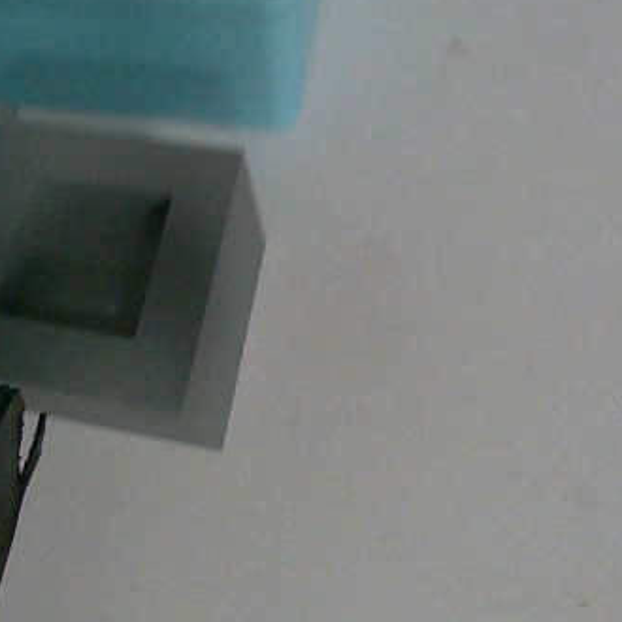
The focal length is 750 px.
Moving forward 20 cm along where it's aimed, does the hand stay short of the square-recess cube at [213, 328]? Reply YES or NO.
NO

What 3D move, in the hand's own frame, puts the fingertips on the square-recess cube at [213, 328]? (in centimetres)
left: 1.6 cm, down: 8.2 cm, forward: 11.8 cm

